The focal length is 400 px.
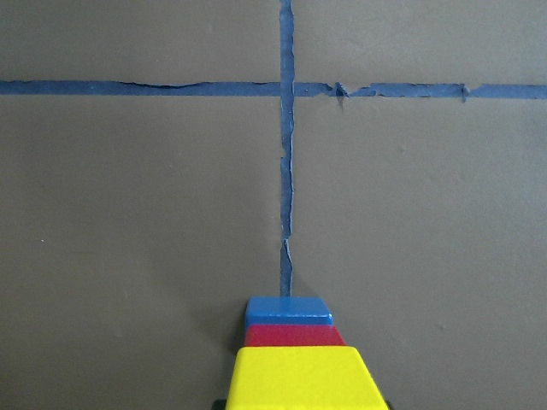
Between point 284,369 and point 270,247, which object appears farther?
point 270,247

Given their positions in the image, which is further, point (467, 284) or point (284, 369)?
point (467, 284)

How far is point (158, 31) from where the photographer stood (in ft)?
0.905

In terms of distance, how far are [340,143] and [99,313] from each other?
0.202 m

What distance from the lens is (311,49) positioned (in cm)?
27.8

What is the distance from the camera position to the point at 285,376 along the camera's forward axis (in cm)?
14.7

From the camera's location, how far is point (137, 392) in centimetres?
26.9

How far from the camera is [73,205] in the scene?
0.272m

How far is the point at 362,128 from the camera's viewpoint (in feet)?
0.911

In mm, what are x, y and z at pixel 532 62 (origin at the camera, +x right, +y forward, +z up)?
(185, 282, 103)

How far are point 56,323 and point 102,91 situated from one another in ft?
0.529

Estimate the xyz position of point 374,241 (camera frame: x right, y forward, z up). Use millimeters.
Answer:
(70, 276, -24)

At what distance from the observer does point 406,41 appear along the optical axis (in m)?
0.280

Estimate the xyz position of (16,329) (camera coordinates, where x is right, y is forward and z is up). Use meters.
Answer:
(-0.175, 0.268, -0.083)

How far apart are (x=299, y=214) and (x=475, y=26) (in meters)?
0.184

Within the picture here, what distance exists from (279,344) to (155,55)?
20.9 centimetres

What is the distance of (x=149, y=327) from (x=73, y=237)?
8.0cm

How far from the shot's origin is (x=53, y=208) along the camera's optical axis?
0.889 feet

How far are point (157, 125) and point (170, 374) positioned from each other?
171 millimetres

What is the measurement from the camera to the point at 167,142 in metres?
0.274

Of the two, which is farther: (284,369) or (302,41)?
(302,41)
